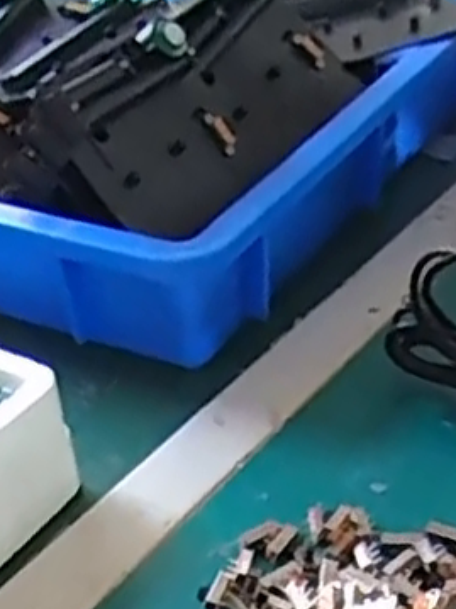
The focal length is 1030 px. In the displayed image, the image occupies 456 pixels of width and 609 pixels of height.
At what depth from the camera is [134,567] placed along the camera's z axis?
1.324ft

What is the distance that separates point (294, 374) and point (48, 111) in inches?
6.83

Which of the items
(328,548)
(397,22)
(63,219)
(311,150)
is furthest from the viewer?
(397,22)

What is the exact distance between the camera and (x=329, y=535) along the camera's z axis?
0.398 meters

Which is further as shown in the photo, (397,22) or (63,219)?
(397,22)

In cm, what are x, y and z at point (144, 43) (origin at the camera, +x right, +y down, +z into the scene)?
(-4.3, -13.3, 54.7)

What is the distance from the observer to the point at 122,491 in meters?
0.439

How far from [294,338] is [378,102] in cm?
17.0

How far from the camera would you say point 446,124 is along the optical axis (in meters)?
0.741

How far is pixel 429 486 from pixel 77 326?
208 millimetres

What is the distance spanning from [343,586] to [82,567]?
0.108m

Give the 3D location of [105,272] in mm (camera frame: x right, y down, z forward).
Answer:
(-59, -15, 502)

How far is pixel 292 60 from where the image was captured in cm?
64.7

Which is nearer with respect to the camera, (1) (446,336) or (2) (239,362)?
(1) (446,336)

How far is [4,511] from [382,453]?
16.4 cm

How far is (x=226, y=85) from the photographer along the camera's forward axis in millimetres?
606

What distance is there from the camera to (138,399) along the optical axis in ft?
1.688

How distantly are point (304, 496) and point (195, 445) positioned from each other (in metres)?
0.063

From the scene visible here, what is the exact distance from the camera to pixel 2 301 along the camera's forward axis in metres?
0.580

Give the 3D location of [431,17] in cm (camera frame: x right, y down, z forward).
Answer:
(13.6, -19.1, 73.2)

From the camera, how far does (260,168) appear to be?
59.9 centimetres

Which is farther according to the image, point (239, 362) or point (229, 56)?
point (229, 56)

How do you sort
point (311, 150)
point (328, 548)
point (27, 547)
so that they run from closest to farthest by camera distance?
point (328, 548), point (27, 547), point (311, 150)
